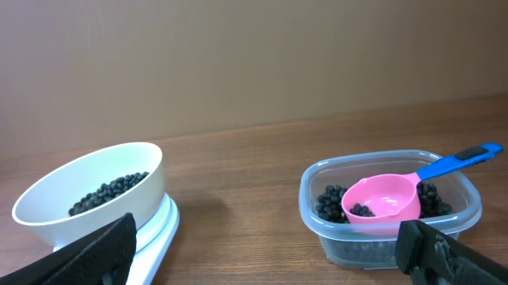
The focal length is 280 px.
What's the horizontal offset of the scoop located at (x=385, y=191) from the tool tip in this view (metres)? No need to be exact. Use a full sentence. To line the gripper up with the scoop located at (x=385, y=191), it needs to move 0.12 metres to the right.
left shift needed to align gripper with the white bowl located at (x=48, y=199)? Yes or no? Yes.
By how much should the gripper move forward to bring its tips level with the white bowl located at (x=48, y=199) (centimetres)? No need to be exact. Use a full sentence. Along the tool axis, the white bowl located at (x=48, y=199) sits beyond the tool tip by 21 centimetres.
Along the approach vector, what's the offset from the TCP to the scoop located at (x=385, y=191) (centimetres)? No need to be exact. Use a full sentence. The forward distance from the fingertips along the approach axis to the scoop located at (x=385, y=191) is 16 centimetres.
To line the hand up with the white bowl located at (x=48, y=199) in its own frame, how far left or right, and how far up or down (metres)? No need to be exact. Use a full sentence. To line the gripper up with the white bowl located at (x=48, y=199) in its own frame, it should move 0.29 metres to the left and 0.16 metres down.
